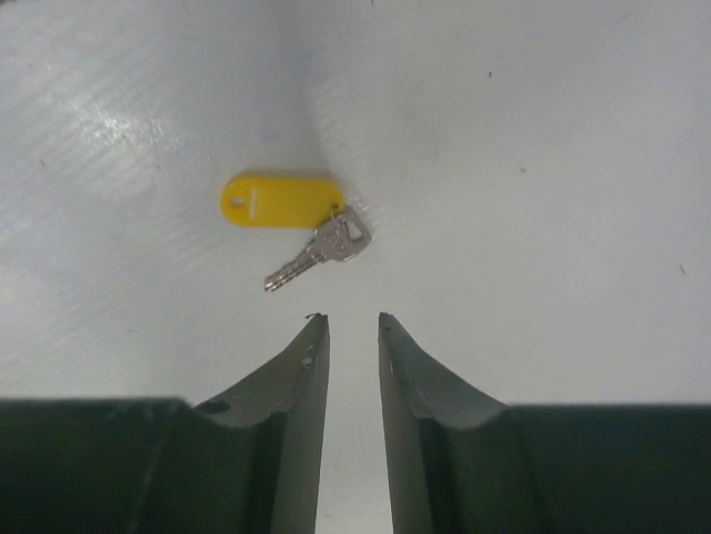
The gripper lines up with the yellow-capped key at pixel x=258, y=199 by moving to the left.
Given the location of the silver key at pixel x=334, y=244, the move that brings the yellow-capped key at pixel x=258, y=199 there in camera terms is 2.8 centimeters right, 1.6 centimeters down and 2.3 centimeters forward.
